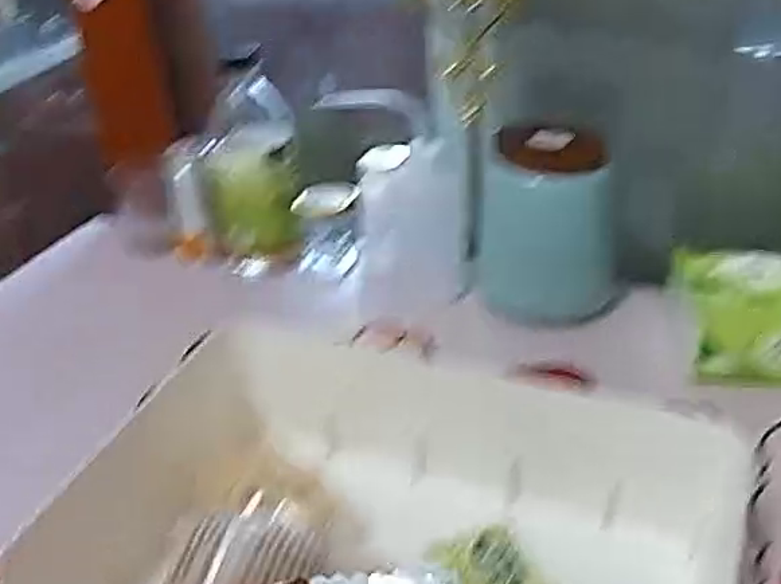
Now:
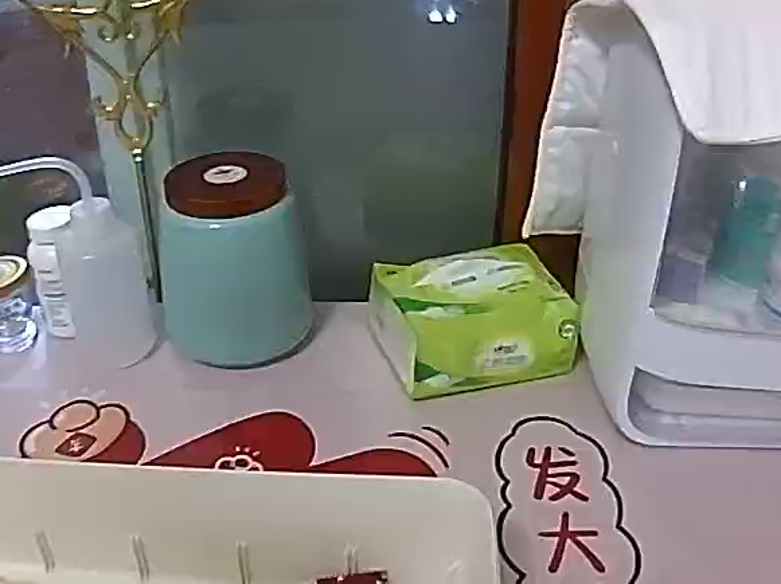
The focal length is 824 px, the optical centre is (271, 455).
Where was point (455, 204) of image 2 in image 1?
[755, 217]
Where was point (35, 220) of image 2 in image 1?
[370, 157]
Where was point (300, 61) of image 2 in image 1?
[626, 52]
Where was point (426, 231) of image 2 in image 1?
[726, 235]
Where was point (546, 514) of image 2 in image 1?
out of view
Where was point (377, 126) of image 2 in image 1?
[691, 125]
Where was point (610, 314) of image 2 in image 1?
out of view
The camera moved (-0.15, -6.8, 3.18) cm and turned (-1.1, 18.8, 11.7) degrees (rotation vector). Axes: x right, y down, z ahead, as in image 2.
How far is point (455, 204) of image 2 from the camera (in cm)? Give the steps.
Match in image 1: (755, 217)
Lens distortion: too large to triangulate
Estimated depth ≈ 64.3 cm
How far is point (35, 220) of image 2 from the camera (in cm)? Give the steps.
Match in image 1: (370, 157)
Lens distortion: too large to triangulate
Estimated depth ≈ 61.0 cm
